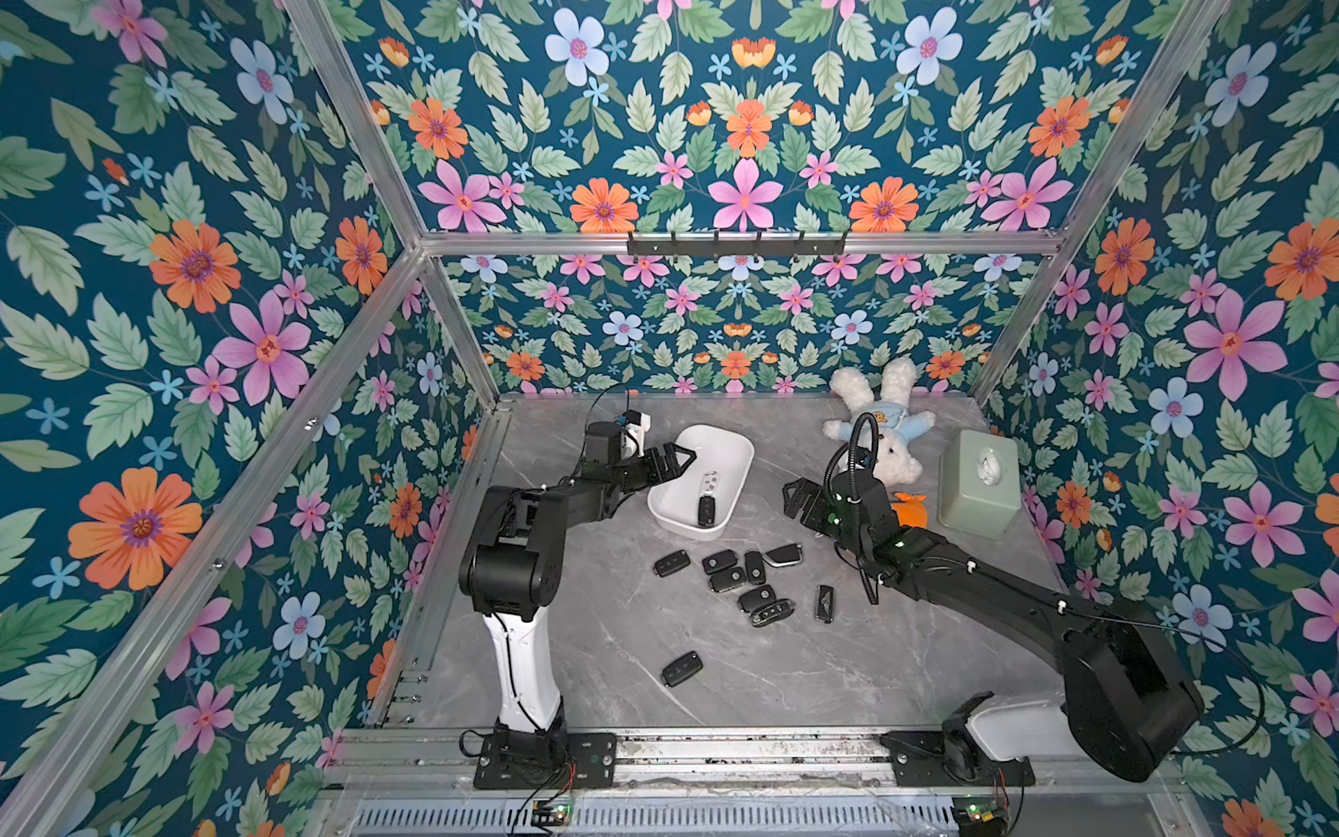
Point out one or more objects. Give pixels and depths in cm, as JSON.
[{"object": "black car key", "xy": [664, 566], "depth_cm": 94.1}, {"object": "black car key front isolated", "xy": [685, 667], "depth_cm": 82.7}, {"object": "black car key", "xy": [753, 599], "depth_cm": 90.5}, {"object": "black key with chrome trim", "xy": [770, 614], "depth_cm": 87.5}, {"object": "black silver flip key", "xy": [780, 556], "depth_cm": 95.8}, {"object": "black car key", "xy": [725, 559], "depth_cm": 95.1}]
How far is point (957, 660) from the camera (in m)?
0.847
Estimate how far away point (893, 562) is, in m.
0.627
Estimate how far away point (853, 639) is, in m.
0.867
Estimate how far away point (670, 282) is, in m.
1.035
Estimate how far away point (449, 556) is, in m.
1.006
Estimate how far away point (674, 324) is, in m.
1.113
